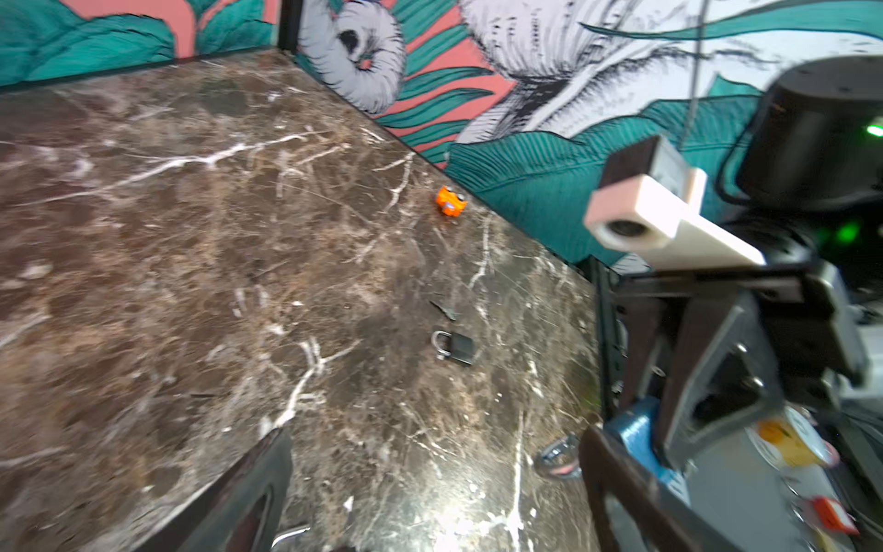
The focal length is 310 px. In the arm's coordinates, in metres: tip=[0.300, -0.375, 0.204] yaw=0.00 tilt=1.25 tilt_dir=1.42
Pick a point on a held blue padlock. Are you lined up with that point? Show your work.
Held blue padlock: pixel (633, 429)
Spot straight below the gripper: (318, 521)
Gap right in the image ≈ 0.112 m
Gap up in the image ≈ 0.020 m
Image right, in the arm's axes = (cos(yaw), sin(yaw)) = (cos(0.00), sin(0.00)) = (1.000, 0.000)
Image up, in the arm's axes = (-sin(yaw), cos(yaw)) = (0.000, 1.000)
Move = gap right × image right + gap up × image up = 0.112 × (1.000, 0.000) + 0.020 × (0.000, 1.000) = (0.112, 0.020) m
New position = tip + move = (0.300, -0.375) + (0.112, 0.020) = (0.412, -0.355) m
Length of the move = √(0.112² + 0.020²) = 0.114 m
Lined up (within 0.02 m)? 0.114 ≥ 0.02, so no
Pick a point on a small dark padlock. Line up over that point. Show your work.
Small dark padlock: pixel (454, 348)
Spot straight below the gripper: (318, 521)
Gap right in the image ≈ 0.109 m
Gap up in the image ≈ 0.145 m
Image right, in the arm's axes = (cos(yaw), sin(yaw)) = (cos(0.00), sin(0.00)) = (1.000, 0.000)
Image up, in the arm's axes = (-sin(yaw), cos(yaw)) = (0.000, 1.000)
Move = gap right × image right + gap up × image up = 0.109 × (1.000, 0.000) + 0.145 × (0.000, 1.000) = (0.109, 0.145) m
New position = tip + move = (0.300, -0.375) + (0.109, 0.145) = (0.409, -0.230) m
Length of the move = √(0.109² + 0.145²) = 0.181 m
Lined up before the move (within 0.02 m)? 0.181 ≥ 0.02, so no
